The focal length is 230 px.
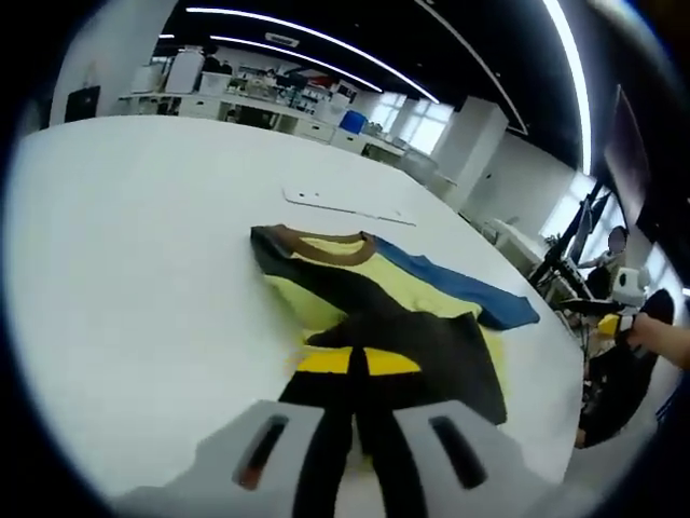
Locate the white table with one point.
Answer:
(129, 248)

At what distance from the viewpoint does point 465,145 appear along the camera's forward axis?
3.75m

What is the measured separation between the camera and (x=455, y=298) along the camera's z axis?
296 millimetres

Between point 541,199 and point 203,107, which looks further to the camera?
point 541,199

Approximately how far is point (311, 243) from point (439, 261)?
0.816ft

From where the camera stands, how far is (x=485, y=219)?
453.6cm

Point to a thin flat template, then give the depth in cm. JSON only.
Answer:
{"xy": [345, 205], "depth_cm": 41.5}

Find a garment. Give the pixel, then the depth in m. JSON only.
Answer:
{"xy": [431, 297], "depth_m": 0.277}

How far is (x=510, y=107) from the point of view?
9.643 ft

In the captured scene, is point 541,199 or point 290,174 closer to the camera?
point 290,174

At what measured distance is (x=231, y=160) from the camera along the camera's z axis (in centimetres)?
38.2

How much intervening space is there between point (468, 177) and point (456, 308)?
4.61 m

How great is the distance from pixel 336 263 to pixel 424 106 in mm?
6573

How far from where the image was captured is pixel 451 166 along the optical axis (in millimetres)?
4014

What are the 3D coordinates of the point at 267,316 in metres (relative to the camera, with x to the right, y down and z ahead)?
(-0.070, 0.051, 0.169)

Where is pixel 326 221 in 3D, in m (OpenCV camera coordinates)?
(-0.043, -0.047, 0.336)

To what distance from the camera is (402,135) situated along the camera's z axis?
5589 mm

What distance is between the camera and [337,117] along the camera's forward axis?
6.968ft

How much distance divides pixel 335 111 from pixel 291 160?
2.00 metres

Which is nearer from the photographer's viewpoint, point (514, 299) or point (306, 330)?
point (306, 330)
